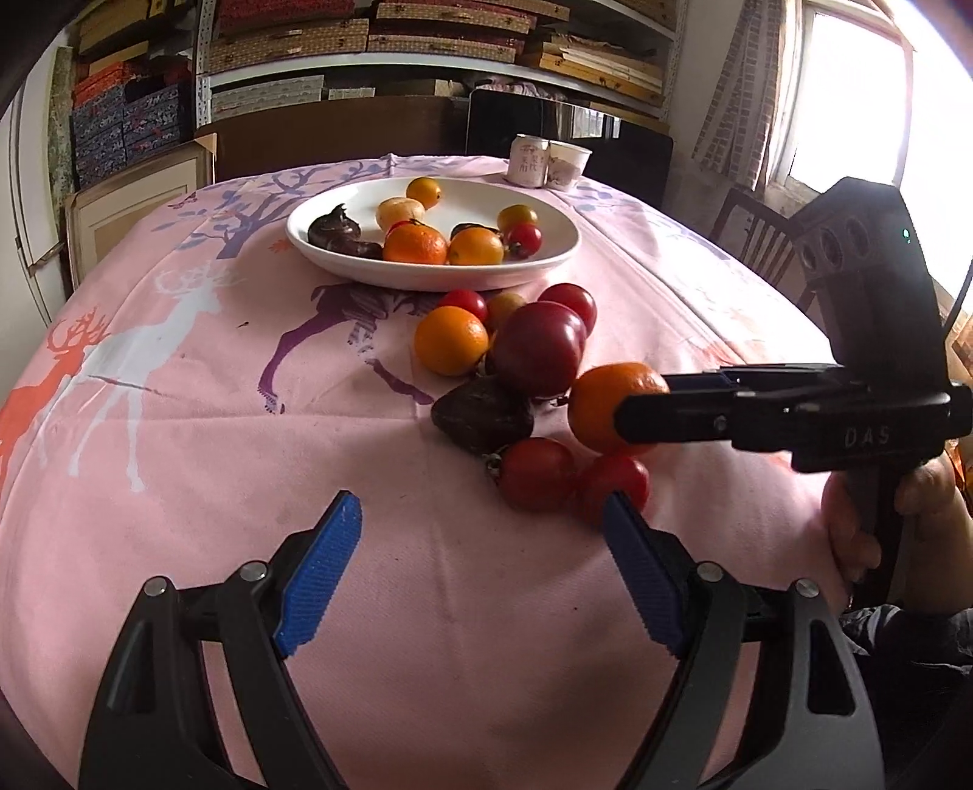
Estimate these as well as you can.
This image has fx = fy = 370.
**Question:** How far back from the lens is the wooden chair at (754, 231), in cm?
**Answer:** 73.6cm

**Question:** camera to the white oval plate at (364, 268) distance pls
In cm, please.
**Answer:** 21.2cm

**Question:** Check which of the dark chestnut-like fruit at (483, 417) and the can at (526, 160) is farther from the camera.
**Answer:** The can

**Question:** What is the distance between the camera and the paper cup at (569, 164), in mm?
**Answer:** 525mm

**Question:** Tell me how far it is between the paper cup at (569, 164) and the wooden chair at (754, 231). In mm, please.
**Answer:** 636mm

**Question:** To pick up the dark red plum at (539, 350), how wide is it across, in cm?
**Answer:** 3.6cm

